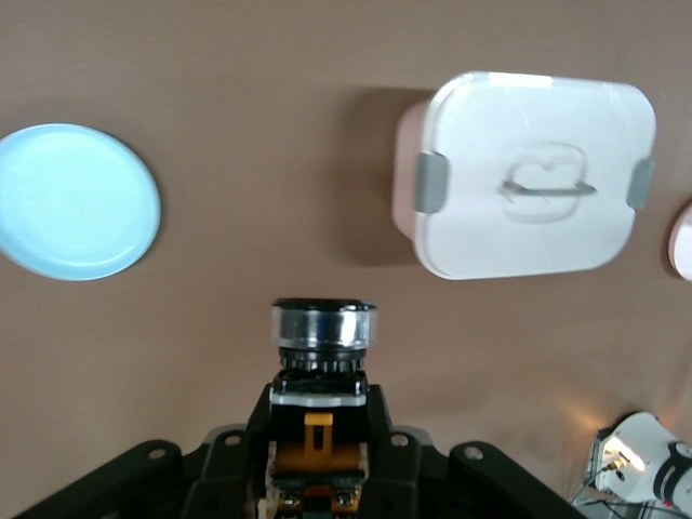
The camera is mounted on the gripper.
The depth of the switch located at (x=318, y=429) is 5.1 in.
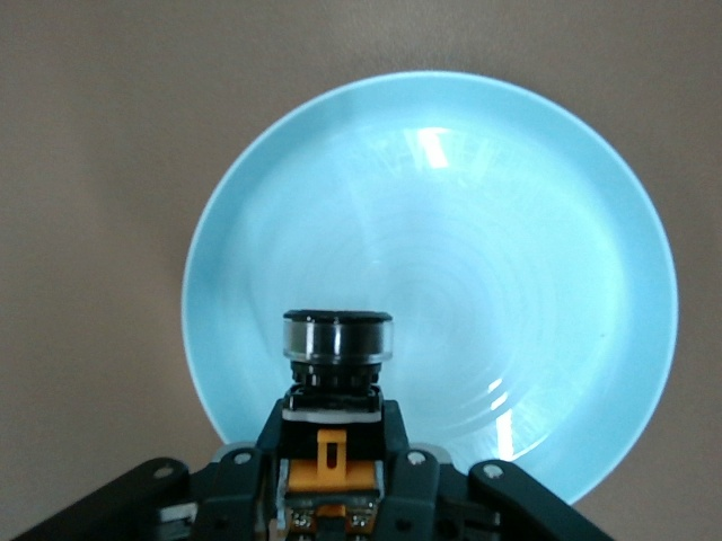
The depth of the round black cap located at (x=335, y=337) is 5.4 in.
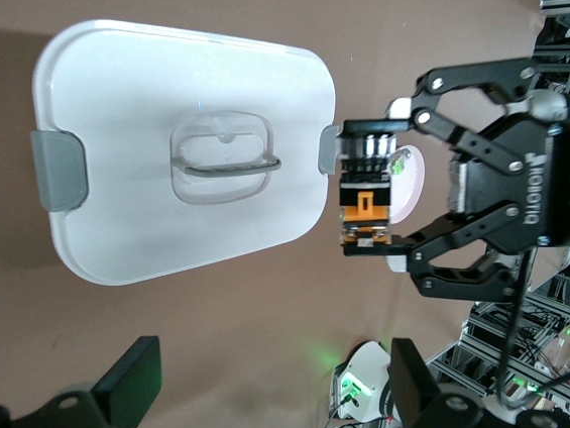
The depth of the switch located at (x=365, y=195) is 9.3 in.
